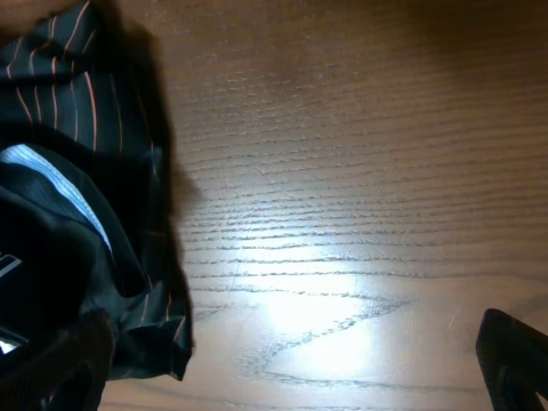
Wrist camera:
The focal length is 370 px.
1. What is the distance between the camera and the surface at (428, 154)?
A) 0.108 meters
B) 0.180 meters
B
2. I'd like the distance from the camera to the surface at (18, 47).
A) 0.168 meters
B) 0.084 meters
C) 0.339 meters
D) 0.041 meters
A
3. Based on this photo, what's the distance between the surface at (18, 47) and the surface at (428, 154)?
A) 0.195 meters
B) 0.101 meters
A
4. please estimate depth for the surface at (542, 61)
A) 0.331 meters
B) 0.160 meters
C) 0.077 meters
B
5. Distance of the surface at (146, 223) from camera < 0.4 meters?
A) No
B) Yes
B
6. How much is the distance from the surface at (258, 236) to the surface at (146, 223)?
A) 0.233 meters
B) 0.030 meters
C) 0.059 meters
D) 0.117 meters
C
7. Could you tell me how far apart the surface at (401, 192) and the surface at (328, 244) really are?
A) 0.010 meters
B) 0.022 meters
C) 0.005 meters
D) 0.048 meters
D
8. Depth to the surface at (258, 236), please.
A) 0.121 meters
B) 0.208 meters
C) 0.071 meters
B
